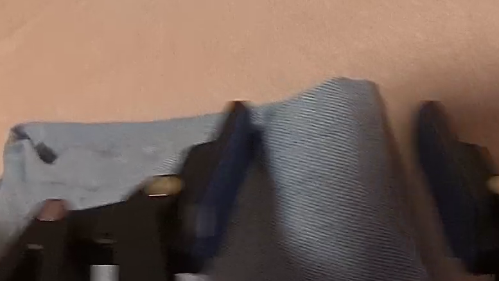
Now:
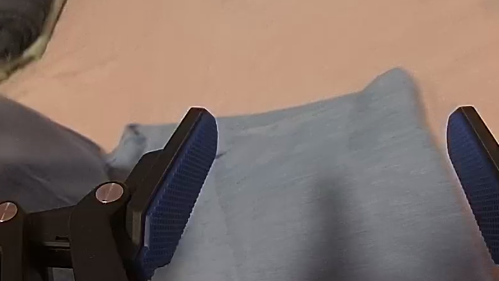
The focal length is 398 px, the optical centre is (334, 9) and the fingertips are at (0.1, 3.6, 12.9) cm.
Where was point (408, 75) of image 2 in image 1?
[354, 78]
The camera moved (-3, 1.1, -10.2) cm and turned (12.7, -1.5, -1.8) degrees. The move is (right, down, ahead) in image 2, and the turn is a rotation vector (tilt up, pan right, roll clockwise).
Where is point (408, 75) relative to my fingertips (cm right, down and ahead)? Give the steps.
In image 1: (354, 78)
Lens distortion: small
With the camera's turn undone = (354, 78) rotated by (-12.7, 1.5, 1.8) degrees = (362, 175)
Parallax in y = 175 - 75 = 100 px
Pixels from centre = 175 - 9 = 166 px
Depth = (focal length × move down - pixels from centre × move ahead) / parallax = (398 × 1.1 - 166 × (-10.2)) / 100 = (437.8 - (-1693.2)) / 100 = 2131 / 100 = 21.3 cm
Right of the camera = (x - centre x) × depth / focal length = (408 - 334) × 21.3 / 398 = 4.0 cm
Down from the camera = (y - centre y) × depth / focal length = (75 - 9) × 21.3 / 398 = 3.5 cm
From the fingertips = (right, down, depth) - fingertips = (4.0, 3.5, 21.3) - (0.1, 3.6, 12.9) = (3.9, -0.1, 8.4) cm
Between the fingers? no
